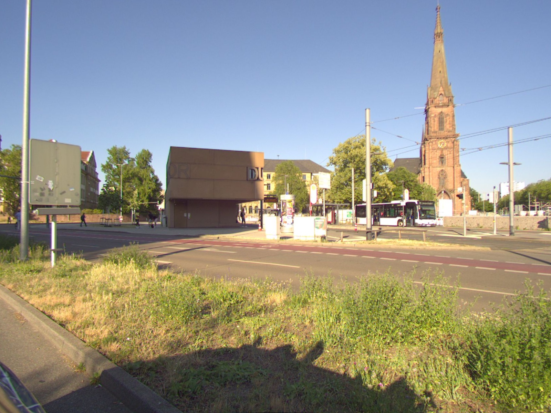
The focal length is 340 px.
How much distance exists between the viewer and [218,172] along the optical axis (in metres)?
33.3

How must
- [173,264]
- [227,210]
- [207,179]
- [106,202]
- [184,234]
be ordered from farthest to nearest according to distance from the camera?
1. [106,202]
2. [227,210]
3. [207,179]
4. [184,234]
5. [173,264]

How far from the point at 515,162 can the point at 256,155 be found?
2153 cm

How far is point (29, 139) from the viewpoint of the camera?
854cm

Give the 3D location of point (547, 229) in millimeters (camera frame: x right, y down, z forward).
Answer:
(25652, 2101, 32300)

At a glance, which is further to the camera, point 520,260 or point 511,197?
point 511,197

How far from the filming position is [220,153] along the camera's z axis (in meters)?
33.3

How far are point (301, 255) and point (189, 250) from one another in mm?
5281

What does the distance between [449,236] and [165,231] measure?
23.9 meters

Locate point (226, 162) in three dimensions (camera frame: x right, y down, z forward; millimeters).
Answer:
(-4803, -4200, 33522)

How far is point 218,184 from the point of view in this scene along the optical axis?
3315 cm

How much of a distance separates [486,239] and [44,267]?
22945 millimetres

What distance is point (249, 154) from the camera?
34336 mm

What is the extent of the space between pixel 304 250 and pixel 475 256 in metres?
6.18

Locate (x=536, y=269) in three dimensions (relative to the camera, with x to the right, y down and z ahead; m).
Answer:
(6.92, 1.62, 9.10)

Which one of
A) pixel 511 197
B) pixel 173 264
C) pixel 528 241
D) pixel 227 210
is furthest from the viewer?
pixel 227 210

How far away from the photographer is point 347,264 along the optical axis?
33.9ft

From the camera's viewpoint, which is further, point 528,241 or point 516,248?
point 528,241

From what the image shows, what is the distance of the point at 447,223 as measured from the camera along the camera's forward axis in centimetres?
4367

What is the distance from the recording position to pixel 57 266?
29.7 ft

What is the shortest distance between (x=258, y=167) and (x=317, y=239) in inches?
696

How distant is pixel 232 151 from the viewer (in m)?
33.8

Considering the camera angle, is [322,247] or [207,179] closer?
[322,247]
